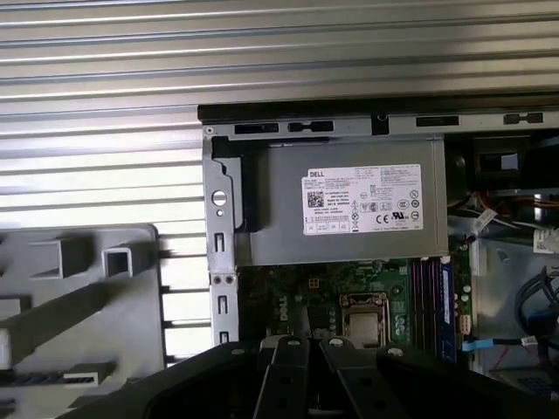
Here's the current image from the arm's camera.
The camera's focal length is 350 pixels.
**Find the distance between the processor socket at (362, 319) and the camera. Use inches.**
14.4 in

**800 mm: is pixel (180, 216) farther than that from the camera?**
no

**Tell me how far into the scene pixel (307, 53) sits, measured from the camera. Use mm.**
372 mm

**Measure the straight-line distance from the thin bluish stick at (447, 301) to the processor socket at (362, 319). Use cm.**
8.7 cm

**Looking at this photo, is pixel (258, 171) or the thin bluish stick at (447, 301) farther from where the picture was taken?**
the thin bluish stick at (447, 301)

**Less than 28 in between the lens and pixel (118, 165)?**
yes

